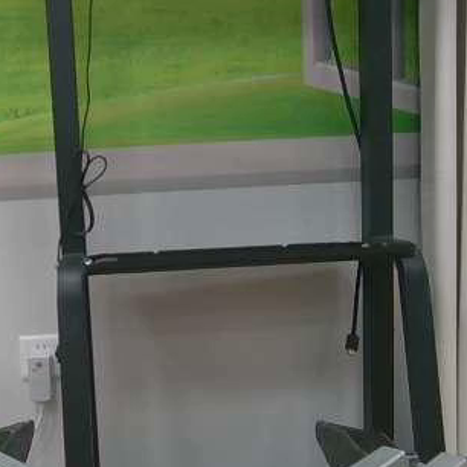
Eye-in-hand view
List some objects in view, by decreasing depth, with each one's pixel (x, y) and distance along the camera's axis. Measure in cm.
white wall socket: [38, 345]; 115.1 cm
white power plug: [40, 368]; 112.9 cm

